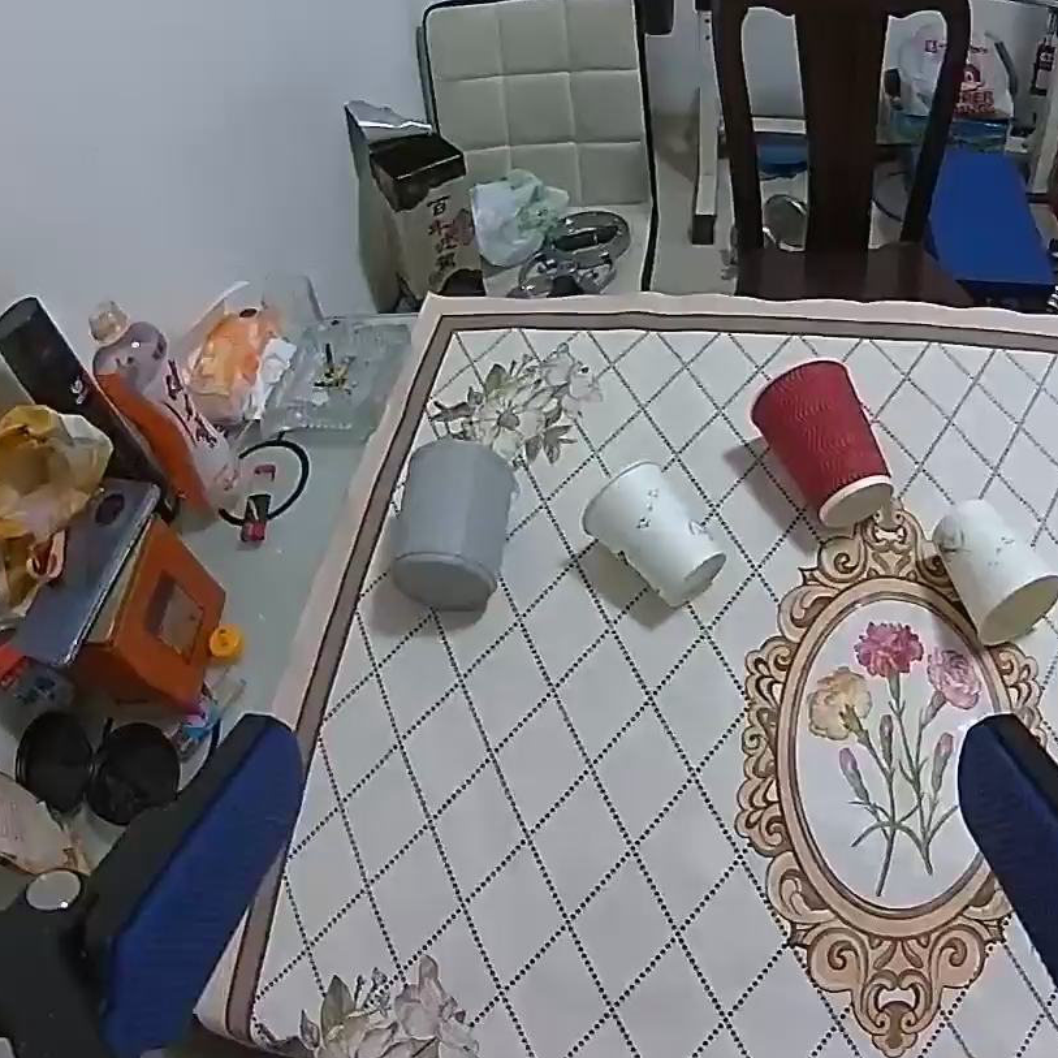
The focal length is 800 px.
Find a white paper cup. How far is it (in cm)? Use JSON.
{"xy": [637, 515], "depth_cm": 55.7}
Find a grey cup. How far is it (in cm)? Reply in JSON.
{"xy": [457, 492], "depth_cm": 56.8}
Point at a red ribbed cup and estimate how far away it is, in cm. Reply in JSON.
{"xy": [811, 417], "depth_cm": 58.8}
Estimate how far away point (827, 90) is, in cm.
115.6
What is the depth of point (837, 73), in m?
1.135
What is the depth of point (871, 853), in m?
0.453
